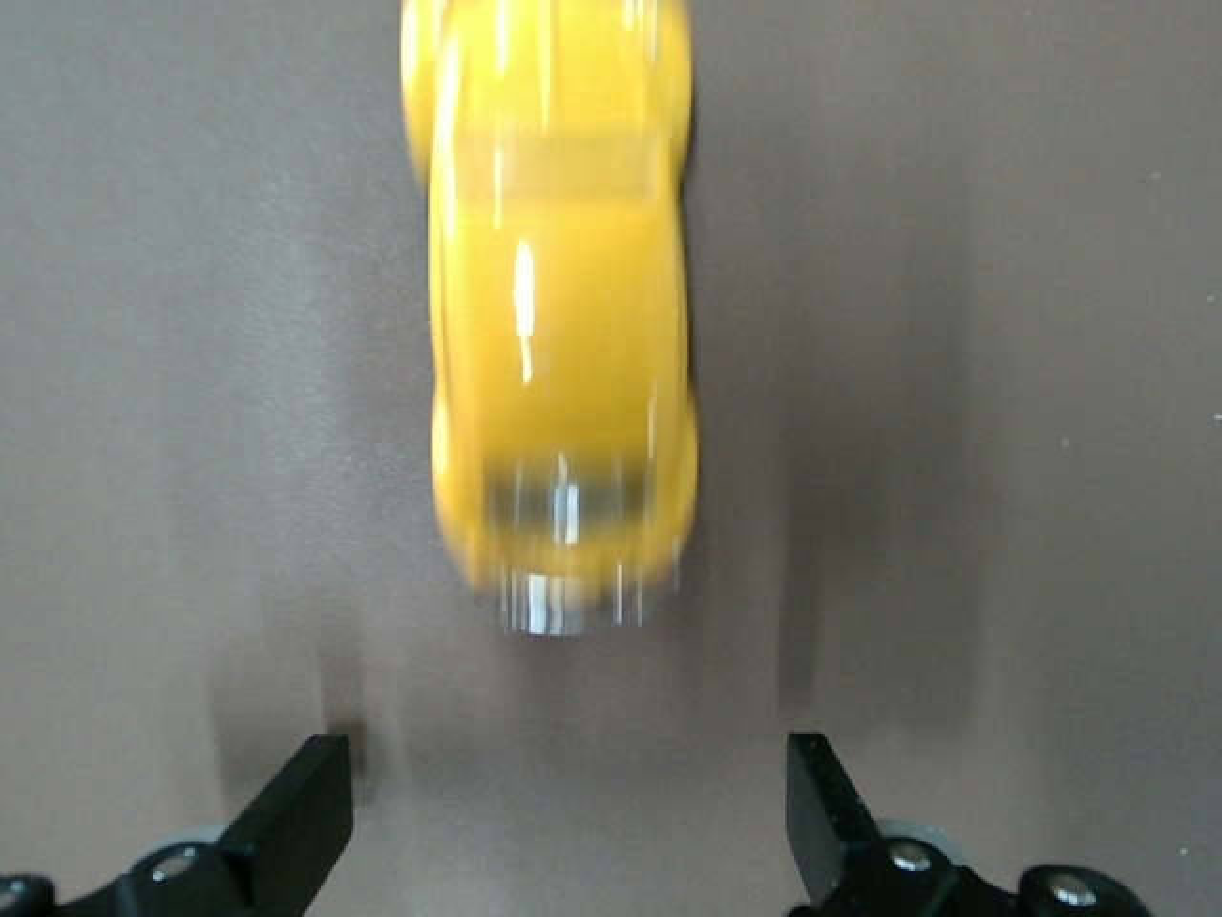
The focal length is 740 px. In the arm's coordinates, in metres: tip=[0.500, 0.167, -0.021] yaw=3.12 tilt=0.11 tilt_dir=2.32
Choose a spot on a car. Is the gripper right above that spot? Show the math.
Car: at (556, 325)
Spot straight below the gripper: (570, 746)
Offset right in the picture ≈ 0.000 m
Offset up in the picture ≈ 0.091 m
Picture right, in the arm's axes = (cos(yaw), sin(yaw)) = (cos(3.12), sin(3.12)) = (-1.000, 0.022)
Picture up, in the arm's axes = (-sin(yaw), cos(yaw)) = (-0.022, -1.000)
Move = offset right × picture right + offset up × picture up = 0.000 × (-1.000, 0.022) + 0.091 × (-0.022, -1.000) = (-0.002, -0.091) m
New position = tip + move = (0.500, 0.167) + (-0.002, -0.091) = (0.498, 0.076) m
Length of the move = √((-0.002)² + (-0.091)²) = 0.091 m
Lined up (within 0.02 m)? 0.091 ≥ 0.02, so no
